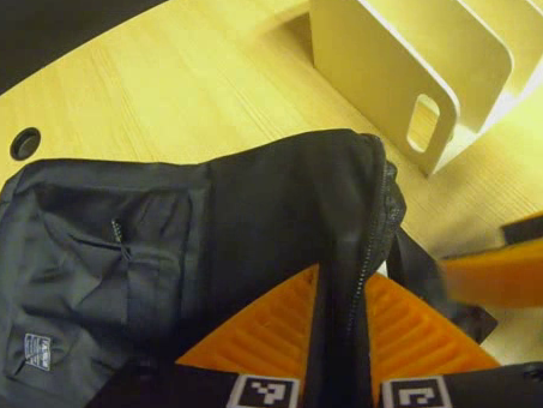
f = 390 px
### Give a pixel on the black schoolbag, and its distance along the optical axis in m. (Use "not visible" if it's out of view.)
(128, 261), 0.302 m

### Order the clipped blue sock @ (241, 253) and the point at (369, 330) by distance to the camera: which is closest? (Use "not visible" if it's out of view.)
not visible

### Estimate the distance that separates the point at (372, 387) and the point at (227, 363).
I'd say 0.036 m.

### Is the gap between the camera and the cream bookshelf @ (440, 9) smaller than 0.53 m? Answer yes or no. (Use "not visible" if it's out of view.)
yes

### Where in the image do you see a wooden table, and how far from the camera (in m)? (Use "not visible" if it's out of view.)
(188, 82), 0.441 m

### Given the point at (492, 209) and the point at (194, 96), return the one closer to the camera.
The point at (492, 209) is closer.

